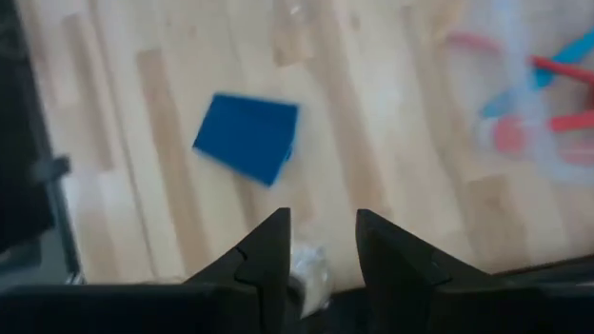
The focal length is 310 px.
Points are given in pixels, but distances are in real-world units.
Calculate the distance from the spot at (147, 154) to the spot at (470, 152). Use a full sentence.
The distance from the spot at (147, 154) to the spot at (470, 152) is 39.6 cm.

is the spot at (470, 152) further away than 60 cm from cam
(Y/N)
N

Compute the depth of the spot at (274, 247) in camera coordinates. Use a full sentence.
The spot at (274, 247) appears at a camera distance of 7.6 cm.

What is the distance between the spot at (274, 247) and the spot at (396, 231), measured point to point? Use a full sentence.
From the spot at (274, 247) to the spot at (396, 231) it is 3.5 cm.

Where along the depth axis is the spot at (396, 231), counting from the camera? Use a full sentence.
From the viewpoint of this photo, the spot at (396, 231) is 8.6 cm away.

